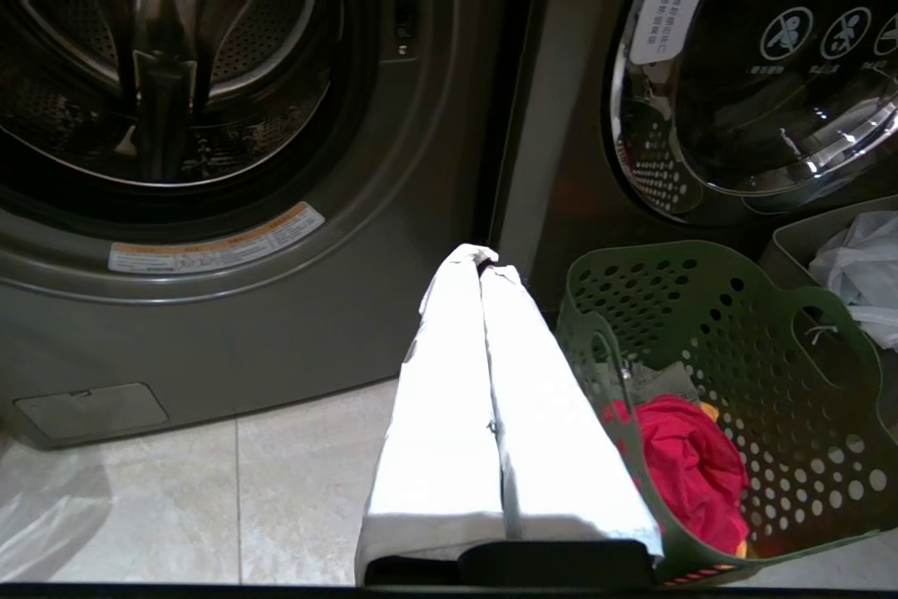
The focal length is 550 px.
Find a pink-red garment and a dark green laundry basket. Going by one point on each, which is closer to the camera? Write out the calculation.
Pink-red garment: at (696, 467), depth ≈ 68.7 cm
Dark green laundry basket: at (670, 302), depth ≈ 78.9 cm
Comparison: 68.7 < 78.9
Closer to the camera: pink-red garment
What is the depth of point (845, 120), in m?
0.672
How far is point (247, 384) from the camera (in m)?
0.781
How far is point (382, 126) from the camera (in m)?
0.575
